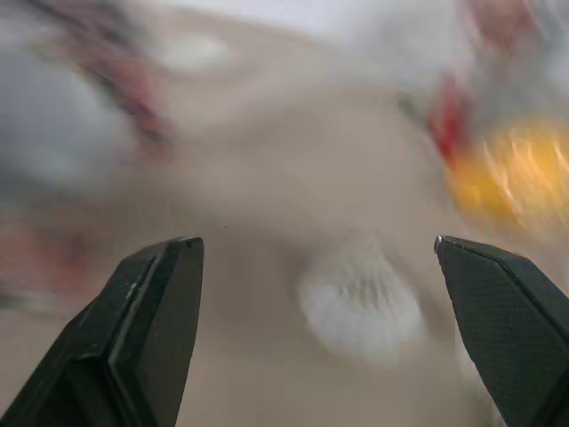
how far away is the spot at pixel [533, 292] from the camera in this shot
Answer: In camera coordinates, the spot at pixel [533, 292] has a depth of 6.5 centimetres.
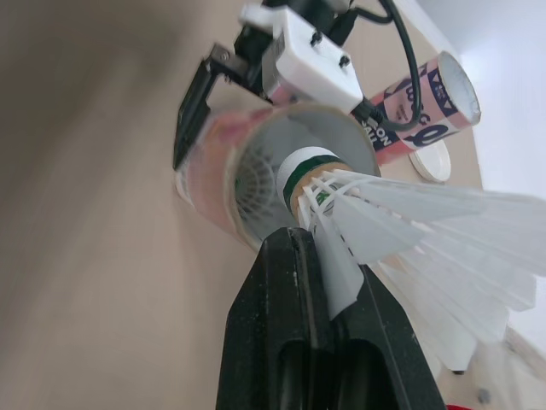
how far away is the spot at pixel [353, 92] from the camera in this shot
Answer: In camera coordinates, the spot at pixel [353, 92] has a depth of 16.1 centimetres.
